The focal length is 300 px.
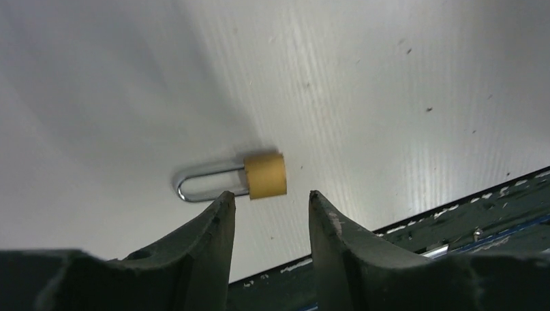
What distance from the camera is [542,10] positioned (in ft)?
0.635

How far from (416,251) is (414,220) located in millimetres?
41

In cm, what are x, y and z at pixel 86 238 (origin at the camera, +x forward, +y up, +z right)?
(20.2, -5.8, -13.1)

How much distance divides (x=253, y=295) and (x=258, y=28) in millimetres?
218

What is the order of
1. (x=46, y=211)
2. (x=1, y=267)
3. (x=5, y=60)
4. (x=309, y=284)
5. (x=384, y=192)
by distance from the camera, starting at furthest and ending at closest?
(x=309, y=284) → (x=384, y=192) → (x=46, y=211) → (x=5, y=60) → (x=1, y=267)

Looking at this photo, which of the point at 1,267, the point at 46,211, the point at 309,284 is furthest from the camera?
the point at 309,284

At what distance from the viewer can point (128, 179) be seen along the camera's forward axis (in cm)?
18.9

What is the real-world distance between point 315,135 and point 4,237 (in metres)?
0.215

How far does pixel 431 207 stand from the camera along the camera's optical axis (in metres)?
0.257

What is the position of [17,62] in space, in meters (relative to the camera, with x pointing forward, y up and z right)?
(0.148, 0.047, -0.130)

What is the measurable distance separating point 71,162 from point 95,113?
0.036 m

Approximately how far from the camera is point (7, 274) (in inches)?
1.26

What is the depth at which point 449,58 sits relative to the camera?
196mm

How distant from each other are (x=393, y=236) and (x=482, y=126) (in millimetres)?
116

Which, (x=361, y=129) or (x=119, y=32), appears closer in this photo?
(x=119, y=32)

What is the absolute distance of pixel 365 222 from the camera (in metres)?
0.249

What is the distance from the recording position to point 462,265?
0.033m

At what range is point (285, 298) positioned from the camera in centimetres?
26.9

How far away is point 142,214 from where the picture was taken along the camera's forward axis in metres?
0.202

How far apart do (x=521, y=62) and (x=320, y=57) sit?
15.1 centimetres

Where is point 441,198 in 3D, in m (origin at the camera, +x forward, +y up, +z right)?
(0.255, -0.037, 0.145)

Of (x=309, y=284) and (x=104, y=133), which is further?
(x=309, y=284)
